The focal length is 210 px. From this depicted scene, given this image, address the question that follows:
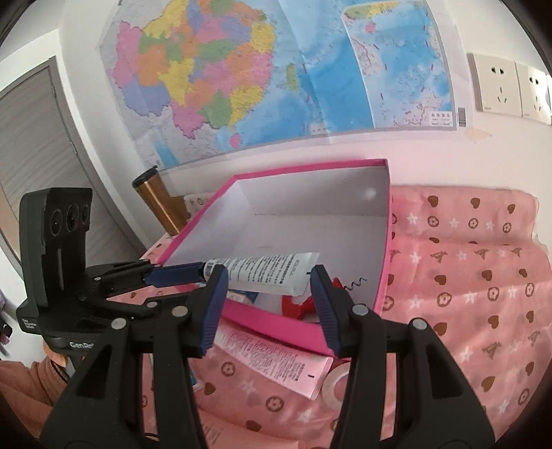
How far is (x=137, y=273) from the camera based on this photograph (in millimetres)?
162

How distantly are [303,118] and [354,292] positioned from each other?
10.64 inches

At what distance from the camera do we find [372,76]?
0.216 metres

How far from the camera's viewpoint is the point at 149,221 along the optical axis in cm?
115.2

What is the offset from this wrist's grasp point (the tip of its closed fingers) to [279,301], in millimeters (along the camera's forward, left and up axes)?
(146, -16, -80)

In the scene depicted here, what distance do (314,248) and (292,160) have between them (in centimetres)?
16.6

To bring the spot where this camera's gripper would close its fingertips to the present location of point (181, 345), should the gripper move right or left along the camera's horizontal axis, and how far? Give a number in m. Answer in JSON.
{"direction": "left", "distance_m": 0.031}

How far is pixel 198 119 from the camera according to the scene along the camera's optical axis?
1.409 ft

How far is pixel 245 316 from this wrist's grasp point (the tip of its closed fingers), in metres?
0.097

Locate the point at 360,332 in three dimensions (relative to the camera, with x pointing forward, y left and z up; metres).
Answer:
(0.062, -0.033, -0.041)

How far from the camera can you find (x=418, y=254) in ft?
0.798

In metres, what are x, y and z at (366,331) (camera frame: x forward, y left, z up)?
(0.061, -0.035, -0.040)

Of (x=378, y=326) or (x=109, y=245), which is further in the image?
(x=109, y=245)

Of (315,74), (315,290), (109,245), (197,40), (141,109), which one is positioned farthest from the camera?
(109,245)

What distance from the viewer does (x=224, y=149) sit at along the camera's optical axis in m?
0.451

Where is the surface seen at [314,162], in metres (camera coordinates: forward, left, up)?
(0.361, -0.083, 0.096)

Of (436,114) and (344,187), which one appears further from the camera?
(344,187)

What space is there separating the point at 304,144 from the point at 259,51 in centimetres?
17.9

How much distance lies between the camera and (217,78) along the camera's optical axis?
0.337m

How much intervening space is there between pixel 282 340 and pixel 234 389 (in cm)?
8.9

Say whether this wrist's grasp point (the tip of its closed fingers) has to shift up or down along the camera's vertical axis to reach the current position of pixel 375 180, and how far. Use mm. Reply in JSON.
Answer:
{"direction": "up", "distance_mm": 91}

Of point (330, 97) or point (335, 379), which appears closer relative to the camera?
point (335, 379)

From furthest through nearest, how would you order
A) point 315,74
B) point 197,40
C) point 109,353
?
point 197,40 > point 315,74 > point 109,353

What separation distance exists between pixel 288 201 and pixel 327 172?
0.104 metres

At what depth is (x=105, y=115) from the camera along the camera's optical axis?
68.9cm

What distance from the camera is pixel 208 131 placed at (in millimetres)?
440

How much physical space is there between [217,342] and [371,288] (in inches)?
8.04
